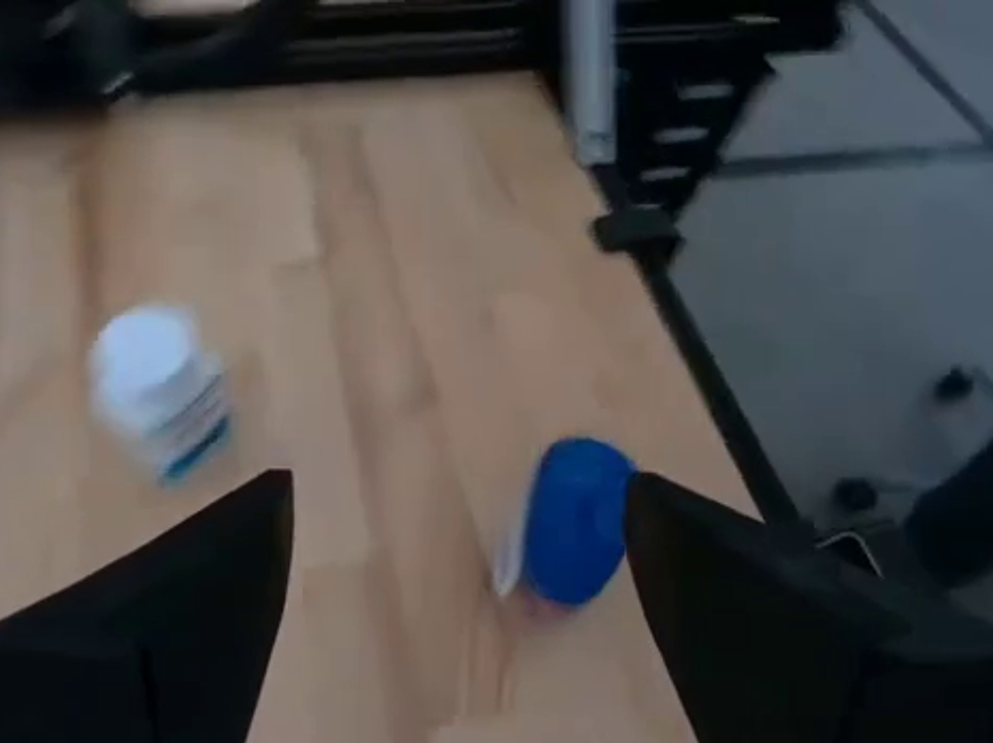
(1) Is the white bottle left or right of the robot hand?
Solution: Left
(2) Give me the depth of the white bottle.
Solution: 28.9 cm
